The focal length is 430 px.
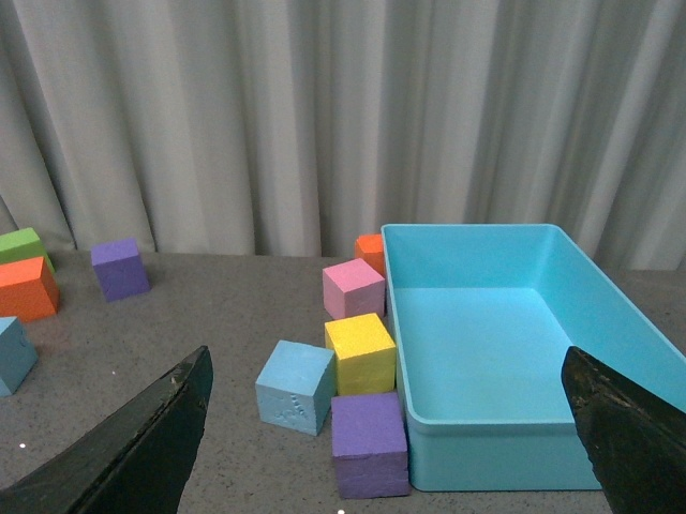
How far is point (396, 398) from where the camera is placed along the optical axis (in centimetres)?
36.9

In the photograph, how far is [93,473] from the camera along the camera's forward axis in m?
0.062

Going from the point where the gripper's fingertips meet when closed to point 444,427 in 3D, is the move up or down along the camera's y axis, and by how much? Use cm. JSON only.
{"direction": "down", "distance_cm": 9.6}

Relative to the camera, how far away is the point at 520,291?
2.005 feet

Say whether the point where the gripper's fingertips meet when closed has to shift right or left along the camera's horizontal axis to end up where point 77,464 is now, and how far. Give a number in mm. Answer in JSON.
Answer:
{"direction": "left", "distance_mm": 48}

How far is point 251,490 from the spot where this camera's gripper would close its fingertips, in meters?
0.323

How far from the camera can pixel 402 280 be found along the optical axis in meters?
0.615

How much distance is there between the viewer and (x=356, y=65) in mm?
589

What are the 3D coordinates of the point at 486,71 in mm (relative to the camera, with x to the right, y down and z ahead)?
(187, -252, 557)

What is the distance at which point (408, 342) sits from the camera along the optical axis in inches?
20.41

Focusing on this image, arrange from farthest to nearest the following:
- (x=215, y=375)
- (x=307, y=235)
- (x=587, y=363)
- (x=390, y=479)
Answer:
(x=307, y=235) → (x=215, y=375) → (x=390, y=479) → (x=587, y=363)

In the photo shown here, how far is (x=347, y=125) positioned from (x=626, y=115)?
388 millimetres

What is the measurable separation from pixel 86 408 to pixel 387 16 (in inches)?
22.45

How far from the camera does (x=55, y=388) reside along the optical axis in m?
0.460

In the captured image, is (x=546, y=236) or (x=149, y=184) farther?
(x=149, y=184)

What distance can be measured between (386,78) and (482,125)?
151 millimetres

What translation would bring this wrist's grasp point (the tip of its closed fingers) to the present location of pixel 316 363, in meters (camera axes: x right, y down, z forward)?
(-0.034, 0.075, 0.311)

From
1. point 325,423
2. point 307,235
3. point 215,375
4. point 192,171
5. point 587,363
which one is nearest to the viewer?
point 587,363

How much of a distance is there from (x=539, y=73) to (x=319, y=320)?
463 mm

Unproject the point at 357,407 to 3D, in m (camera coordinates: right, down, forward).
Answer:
(0.012, 0.123, 0.362)

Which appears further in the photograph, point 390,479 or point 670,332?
point 670,332

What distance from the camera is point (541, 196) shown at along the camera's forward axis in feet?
2.162

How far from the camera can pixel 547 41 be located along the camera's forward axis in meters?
0.573

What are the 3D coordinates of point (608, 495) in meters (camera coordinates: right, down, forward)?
(0.053, 0.047, 0.085)

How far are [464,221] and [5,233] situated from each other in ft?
2.473

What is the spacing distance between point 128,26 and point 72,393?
1.531 feet

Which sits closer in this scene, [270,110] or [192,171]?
[270,110]
